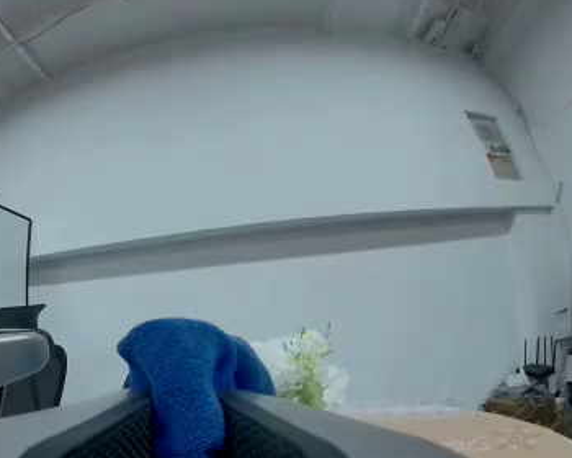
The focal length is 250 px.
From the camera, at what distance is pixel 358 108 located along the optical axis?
162.0 centimetres

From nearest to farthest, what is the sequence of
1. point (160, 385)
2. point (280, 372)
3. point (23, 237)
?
point (160, 385)
point (280, 372)
point (23, 237)

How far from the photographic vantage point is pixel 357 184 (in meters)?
1.407

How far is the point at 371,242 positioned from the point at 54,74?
107.22 inches

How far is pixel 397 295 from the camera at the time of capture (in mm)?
1397

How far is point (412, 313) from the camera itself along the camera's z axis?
1.378 m

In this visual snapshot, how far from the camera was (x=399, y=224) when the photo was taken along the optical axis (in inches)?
61.08

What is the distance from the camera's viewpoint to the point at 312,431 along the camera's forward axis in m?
0.063

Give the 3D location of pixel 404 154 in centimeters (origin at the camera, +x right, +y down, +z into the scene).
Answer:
(73.1, -45.3, 155.7)

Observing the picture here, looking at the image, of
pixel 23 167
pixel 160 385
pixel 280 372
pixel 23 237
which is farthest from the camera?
pixel 23 167

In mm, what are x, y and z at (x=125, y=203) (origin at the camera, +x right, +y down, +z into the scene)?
(-820, -162, 1108)

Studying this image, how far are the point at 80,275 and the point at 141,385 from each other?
57.99 inches

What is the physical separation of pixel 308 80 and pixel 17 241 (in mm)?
2027

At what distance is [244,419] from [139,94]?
1871 mm

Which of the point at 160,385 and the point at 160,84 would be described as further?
the point at 160,84

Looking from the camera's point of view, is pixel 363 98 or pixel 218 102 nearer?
pixel 218 102

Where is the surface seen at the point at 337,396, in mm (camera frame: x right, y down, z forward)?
(67, 175, 240)

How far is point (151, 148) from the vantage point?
124.6 cm

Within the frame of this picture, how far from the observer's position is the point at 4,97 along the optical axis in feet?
3.872

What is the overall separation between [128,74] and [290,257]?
1.704 metres

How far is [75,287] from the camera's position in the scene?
1.024 m

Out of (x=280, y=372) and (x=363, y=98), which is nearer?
(x=280, y=372)

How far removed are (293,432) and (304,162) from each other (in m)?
1.393
